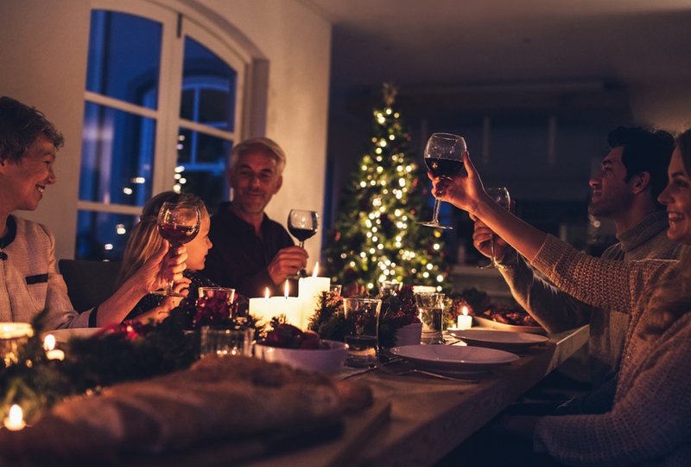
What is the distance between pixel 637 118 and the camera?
25.5ft

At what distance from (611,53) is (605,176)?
4.49 meters

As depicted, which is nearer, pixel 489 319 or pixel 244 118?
pixel 489 319

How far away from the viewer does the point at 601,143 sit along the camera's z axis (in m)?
8.99

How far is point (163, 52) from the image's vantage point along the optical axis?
4.23 meters

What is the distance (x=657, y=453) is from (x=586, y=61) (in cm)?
592

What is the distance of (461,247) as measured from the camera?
8.30 m

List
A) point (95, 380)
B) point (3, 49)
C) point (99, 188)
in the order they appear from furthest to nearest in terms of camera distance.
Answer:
point (99, 188) → point (3, 49) → point (95, 380)

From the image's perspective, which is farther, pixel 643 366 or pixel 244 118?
pixel 244 118

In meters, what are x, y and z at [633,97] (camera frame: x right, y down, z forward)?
(3.20, -1.51, 7.56)

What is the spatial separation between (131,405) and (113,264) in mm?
2136

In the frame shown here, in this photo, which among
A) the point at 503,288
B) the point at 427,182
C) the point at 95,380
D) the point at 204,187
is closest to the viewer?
the point at 95,380

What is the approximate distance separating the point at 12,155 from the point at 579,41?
5.17m

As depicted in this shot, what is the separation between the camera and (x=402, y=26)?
5.79 meters

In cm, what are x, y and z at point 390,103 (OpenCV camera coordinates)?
(38, -110, 573)

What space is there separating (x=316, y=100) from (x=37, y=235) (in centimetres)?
389

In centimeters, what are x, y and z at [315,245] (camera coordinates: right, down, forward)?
(-25, 10, 567)

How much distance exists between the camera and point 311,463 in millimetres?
756

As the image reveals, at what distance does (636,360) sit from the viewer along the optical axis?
4.63 feet

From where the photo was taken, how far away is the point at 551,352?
6.25 ft

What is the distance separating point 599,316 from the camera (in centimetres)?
217

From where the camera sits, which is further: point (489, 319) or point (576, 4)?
point (576, 4)

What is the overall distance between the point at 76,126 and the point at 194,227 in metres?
1.93
